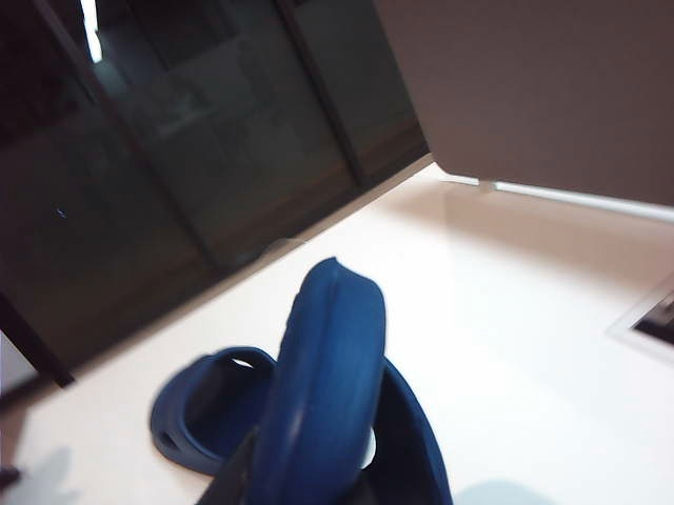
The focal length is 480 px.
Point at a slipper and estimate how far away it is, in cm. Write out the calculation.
Pixel: (206, 409)
Edges: (167, 457), (257, 349)
Apparent size = sqrt((257 - 167)**2 + (457 - 349)**2) = 141 px
Real size ~ 13.3 cm
Depth = focal length * real size / apparent size = 480 * 13.3 / 141 = 45.3 cm
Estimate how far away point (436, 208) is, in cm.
71.0
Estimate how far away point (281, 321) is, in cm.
62.2
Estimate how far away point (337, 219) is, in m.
3.020
